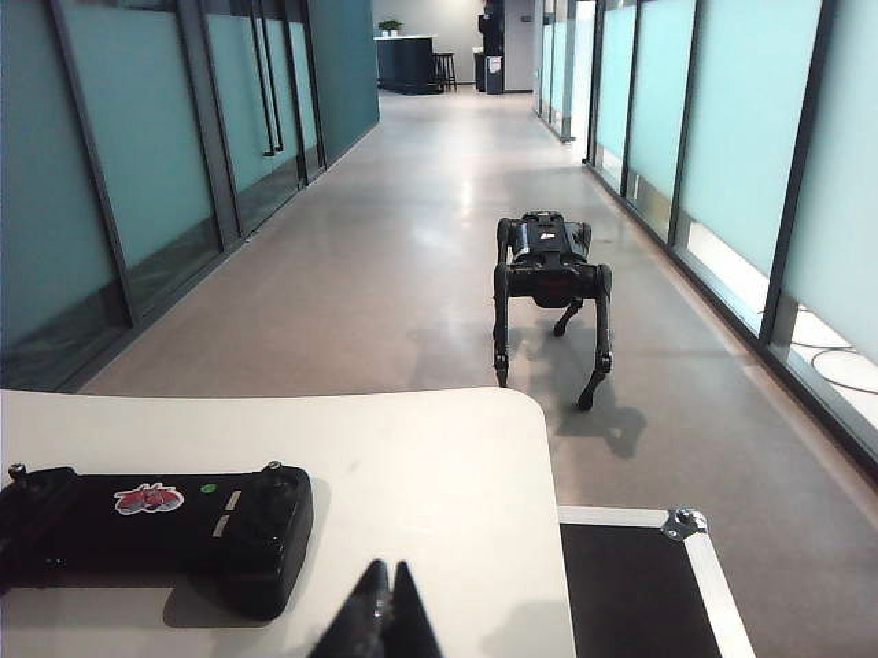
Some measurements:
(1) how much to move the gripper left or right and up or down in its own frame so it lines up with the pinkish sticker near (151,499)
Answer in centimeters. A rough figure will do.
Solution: Left by 20 cm, down by 25 cm.
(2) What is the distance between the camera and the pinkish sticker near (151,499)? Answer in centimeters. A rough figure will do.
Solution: About 43 cm.
